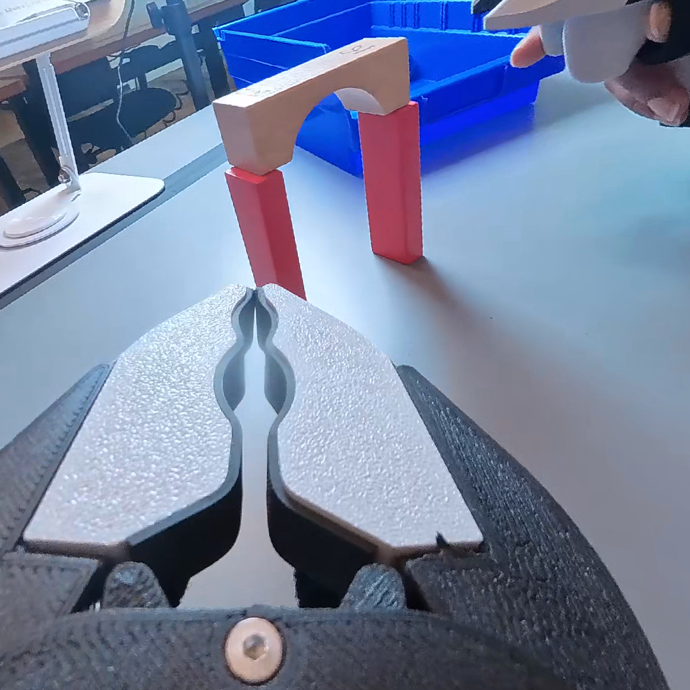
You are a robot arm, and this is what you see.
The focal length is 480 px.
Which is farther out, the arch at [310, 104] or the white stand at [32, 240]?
white stand

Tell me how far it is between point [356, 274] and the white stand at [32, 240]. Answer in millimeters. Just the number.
308

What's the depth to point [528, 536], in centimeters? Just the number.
7.3

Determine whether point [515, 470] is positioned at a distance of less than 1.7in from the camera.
No.

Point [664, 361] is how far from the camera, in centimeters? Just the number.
22.5

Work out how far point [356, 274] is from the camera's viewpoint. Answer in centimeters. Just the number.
29.8

